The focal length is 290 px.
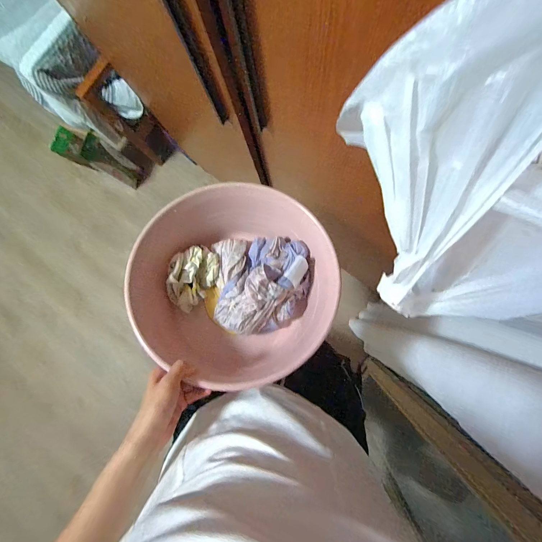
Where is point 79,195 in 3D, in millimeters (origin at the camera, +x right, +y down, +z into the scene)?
(-1098, -433, 1647)

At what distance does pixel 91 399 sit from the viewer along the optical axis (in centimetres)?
208.3

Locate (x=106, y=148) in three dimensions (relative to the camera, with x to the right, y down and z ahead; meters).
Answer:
(-0.749, -0.559, 1.304)

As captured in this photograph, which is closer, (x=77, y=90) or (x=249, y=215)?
(x=249, y=215)

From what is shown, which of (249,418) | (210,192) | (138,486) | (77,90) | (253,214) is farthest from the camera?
(77,90)

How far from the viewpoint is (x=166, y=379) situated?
392mm

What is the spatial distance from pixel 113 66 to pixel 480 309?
1.354 m

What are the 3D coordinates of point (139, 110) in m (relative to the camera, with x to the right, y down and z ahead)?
(-0.514, -0.631, 1.124)

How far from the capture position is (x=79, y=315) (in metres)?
1.922

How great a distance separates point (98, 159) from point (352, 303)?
1365 millimetres

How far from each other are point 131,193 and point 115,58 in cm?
70.0

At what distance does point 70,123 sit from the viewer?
113.1cm

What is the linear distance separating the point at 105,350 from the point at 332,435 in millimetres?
2154

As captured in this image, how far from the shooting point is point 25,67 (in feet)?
2.902

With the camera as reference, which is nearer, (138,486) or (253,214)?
(138,486)

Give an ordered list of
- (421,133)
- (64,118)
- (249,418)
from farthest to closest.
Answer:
1. (64,118)
2. (249,418)
3. (421,133)

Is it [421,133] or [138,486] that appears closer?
[421,133]

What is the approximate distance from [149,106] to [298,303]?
3.864ft

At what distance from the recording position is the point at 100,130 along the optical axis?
3.869 ft

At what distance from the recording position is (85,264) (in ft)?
5.999

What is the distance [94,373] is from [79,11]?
2083 millimetres

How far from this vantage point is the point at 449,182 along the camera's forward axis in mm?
91

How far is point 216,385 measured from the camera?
0.422 metres
